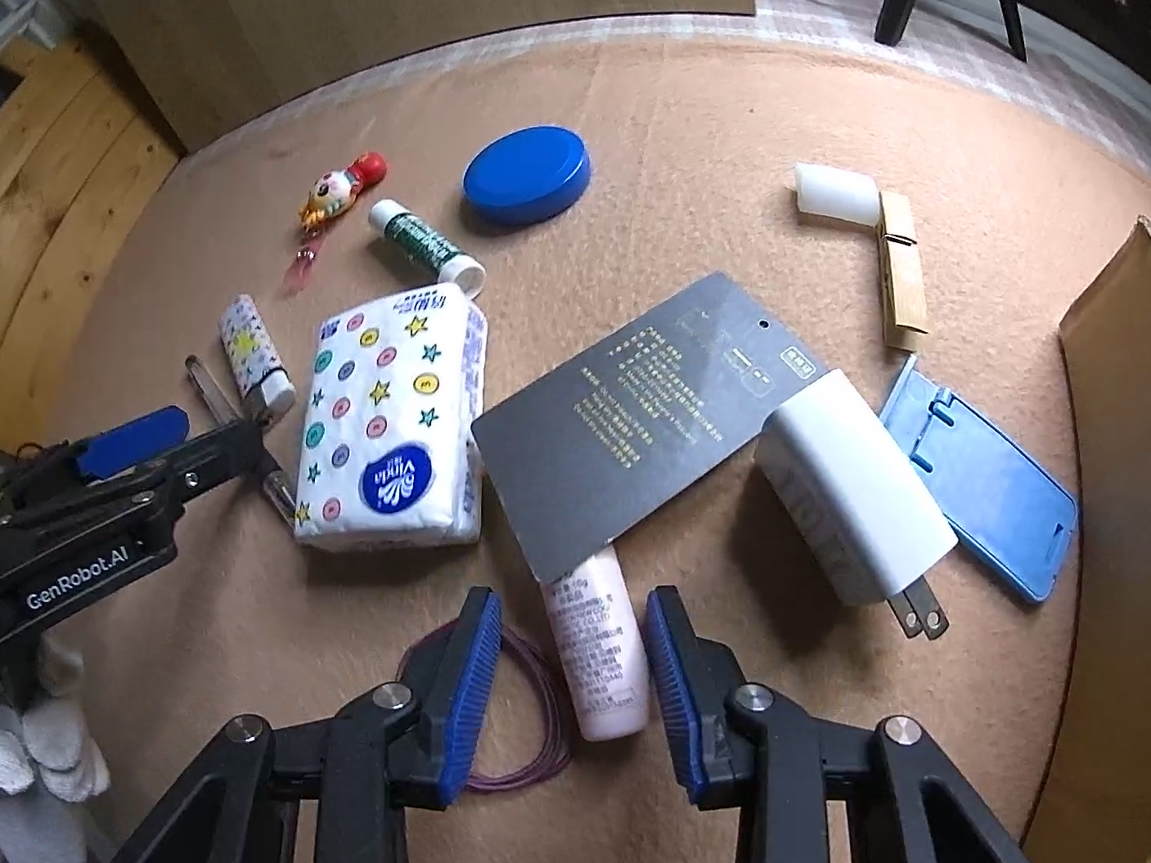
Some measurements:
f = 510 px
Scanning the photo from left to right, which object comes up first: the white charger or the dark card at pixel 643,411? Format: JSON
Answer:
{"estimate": "the dark card"}
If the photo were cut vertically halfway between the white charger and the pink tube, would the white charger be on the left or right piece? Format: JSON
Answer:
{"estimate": "right"}
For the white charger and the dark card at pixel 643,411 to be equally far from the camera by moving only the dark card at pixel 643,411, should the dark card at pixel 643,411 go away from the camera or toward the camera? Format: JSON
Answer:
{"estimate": "toward the camera"}
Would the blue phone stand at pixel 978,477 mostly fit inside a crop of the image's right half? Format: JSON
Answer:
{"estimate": "yes"}
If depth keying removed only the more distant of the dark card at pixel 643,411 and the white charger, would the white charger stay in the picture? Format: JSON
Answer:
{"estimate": "yes"}
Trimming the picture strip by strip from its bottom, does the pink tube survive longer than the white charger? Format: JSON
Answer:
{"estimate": "no"}
